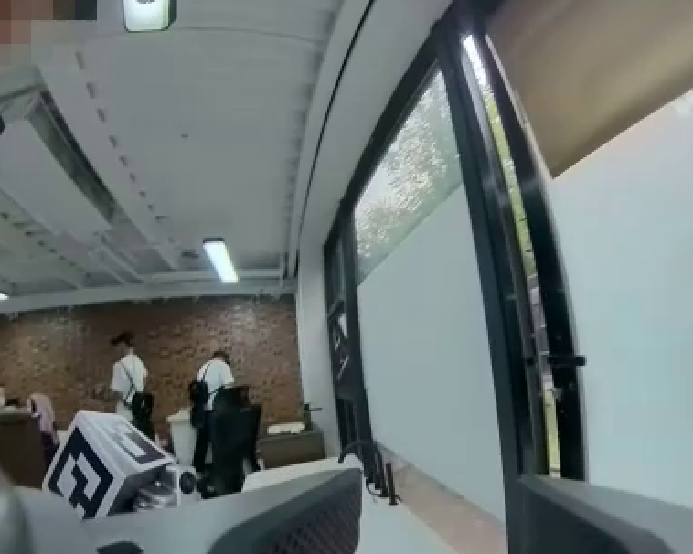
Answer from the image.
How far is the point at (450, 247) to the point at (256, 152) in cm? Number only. 189
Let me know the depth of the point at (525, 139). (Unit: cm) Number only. 63
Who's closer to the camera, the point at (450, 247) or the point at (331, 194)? point at (450, 247)
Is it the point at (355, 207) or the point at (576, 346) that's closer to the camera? point at (576, 346)
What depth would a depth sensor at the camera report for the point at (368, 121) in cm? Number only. 172
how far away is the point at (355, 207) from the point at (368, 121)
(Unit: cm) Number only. 74
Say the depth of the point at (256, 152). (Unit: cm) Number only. 222
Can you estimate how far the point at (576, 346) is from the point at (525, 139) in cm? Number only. 58
